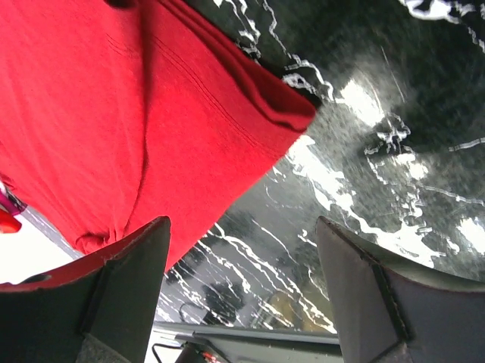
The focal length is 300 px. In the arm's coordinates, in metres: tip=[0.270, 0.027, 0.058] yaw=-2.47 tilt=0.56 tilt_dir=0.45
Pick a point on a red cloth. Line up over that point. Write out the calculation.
Red cloth: pixel (139, 117)
Going straight down, the gripper lands at: (285, 168)
Error right in the picture ≈ -0.109 m
Error up in the picture ≈ 0.009 m
Picture right, in the arm's axes = (cos(yaw), sin(yaw)) = (cos(-2.47), sin(-2.47)) = (-0.783, -0.622)
Picture up, in the arm's axes = (-sin(yaw), cos(yaw)) = (0.622, -0.783)
Move = error right × picture right + error up × picture up = -0.109 × (-0.783, -0.622) + 0.009 × (0.622, -0.783) = (0.091, 0.061) m
Goal = tip + move = (0.270, 0.027) + (0.091, 0.061) = (0.361, 0.088) m
Distance to move = √(0.091² + 0.061²) = 0.110 m
Lined up before moving (within 0.02 m)? 0.110 ≥ 0.02, so no
